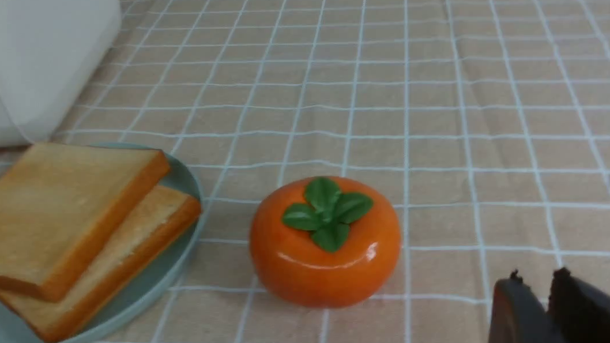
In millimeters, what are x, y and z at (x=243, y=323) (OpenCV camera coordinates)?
(-36, 89, 305)

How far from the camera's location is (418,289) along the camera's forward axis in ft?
1.026

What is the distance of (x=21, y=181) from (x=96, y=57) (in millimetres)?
195

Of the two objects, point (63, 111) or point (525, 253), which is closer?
point (525, 253)

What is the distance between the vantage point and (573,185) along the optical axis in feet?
1.203

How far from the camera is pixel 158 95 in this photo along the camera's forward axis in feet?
1.683

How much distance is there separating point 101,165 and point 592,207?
33.5cm

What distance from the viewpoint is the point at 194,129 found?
0.464 meters

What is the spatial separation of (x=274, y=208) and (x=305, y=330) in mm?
73

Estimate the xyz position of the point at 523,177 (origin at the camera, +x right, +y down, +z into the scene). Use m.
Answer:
(0.160, 0.005, 0.378)

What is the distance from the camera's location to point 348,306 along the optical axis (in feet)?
1.010

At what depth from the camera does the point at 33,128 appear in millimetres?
429

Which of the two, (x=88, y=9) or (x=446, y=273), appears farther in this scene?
(x=88, y=9)

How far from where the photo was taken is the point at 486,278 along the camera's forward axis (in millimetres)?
315

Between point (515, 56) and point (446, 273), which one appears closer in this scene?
point (446, 273)

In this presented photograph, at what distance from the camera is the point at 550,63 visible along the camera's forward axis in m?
0.486

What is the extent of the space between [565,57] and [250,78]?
0.301 meters

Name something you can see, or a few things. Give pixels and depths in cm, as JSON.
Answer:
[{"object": "persimmon", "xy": [325, 242], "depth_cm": 27.8}]
